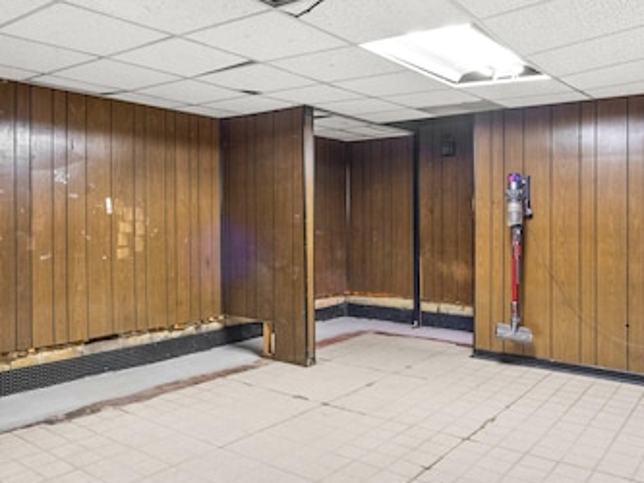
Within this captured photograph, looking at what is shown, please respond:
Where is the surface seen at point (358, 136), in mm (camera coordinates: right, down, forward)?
(478, -1443, 7763)

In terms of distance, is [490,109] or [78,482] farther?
[490,109]

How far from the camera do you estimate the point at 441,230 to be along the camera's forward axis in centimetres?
762

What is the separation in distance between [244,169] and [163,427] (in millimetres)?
2973

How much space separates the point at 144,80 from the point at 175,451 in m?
2.72

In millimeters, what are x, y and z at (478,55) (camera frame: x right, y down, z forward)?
(1143, -1384, 4240)

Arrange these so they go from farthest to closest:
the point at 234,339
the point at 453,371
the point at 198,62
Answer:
the point at 234,339, the point at 453,371, the point at 198,62

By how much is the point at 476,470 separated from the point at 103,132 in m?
4.04

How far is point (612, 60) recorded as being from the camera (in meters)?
3.93

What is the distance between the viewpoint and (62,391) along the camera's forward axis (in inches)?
184

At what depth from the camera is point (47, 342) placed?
4755mm

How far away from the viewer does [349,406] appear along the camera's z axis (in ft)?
14.7

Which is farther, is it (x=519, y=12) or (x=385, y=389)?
(x=385, y=389)

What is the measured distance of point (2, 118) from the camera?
14.4 feet

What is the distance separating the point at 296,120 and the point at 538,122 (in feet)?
7.69

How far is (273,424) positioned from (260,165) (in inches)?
110

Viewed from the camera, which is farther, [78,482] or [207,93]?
[207,93]

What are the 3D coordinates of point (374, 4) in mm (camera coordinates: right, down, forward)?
(253, -1180, 2809)

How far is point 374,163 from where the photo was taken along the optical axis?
8.16 metres

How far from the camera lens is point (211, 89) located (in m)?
4.74

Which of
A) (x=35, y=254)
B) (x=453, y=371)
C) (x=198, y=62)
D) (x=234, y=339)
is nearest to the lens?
(x=198, y=62)

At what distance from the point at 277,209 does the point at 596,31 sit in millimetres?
3323

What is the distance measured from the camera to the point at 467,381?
5253 millimetres
